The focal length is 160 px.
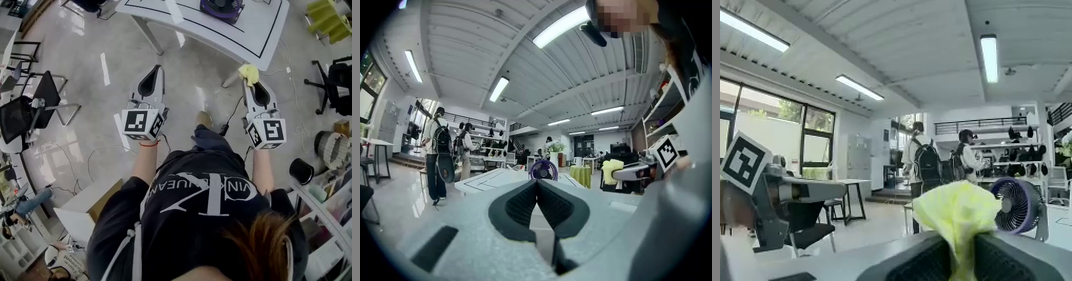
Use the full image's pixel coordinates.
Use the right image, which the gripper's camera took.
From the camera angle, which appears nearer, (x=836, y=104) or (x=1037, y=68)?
(x=1037, y=68)

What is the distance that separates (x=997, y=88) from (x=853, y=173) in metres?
4.370

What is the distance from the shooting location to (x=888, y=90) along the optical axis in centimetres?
405.8

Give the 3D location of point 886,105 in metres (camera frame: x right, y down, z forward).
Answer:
(-0.300, -1.069, 5.142)

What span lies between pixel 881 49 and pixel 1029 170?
11.859ft

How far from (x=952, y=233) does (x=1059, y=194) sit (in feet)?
13.376

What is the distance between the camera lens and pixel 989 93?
11.692 ft

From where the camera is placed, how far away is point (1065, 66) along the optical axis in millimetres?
1642

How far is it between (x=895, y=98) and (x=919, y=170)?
3027mm

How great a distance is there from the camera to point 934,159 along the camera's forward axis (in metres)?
1.880

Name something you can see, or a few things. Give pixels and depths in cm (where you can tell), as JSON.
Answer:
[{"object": "cloth", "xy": [955, 216]}, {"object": "fan", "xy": [1019, 206], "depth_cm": 28.6}]

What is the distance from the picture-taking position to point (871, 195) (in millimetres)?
4947

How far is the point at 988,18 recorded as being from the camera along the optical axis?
61.52 inches

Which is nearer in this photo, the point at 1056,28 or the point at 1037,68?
the point at 1056,28

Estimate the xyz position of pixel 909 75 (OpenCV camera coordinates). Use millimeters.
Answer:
(214, -1366, 3319)

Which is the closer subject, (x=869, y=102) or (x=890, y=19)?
(x=890, y=19)

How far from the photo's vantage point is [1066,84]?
1.964 metres

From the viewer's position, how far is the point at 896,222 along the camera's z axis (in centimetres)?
280.4
